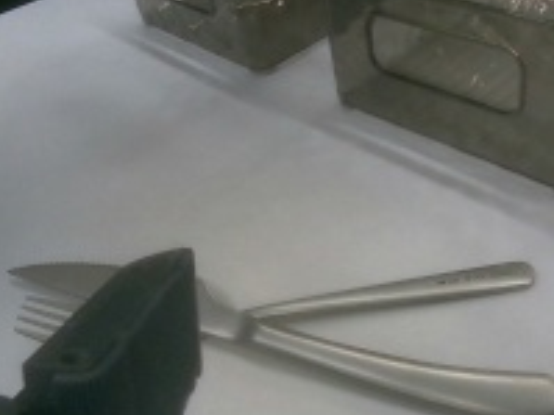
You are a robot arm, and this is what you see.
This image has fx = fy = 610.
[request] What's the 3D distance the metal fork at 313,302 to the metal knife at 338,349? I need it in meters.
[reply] 0.03 m
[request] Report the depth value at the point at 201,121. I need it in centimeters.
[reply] 36 cm
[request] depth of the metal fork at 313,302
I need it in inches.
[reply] 9 in
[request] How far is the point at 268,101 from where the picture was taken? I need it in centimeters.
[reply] 36 cm
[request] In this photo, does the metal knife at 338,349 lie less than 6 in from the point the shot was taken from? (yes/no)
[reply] No
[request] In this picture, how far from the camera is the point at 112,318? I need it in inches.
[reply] 3 in
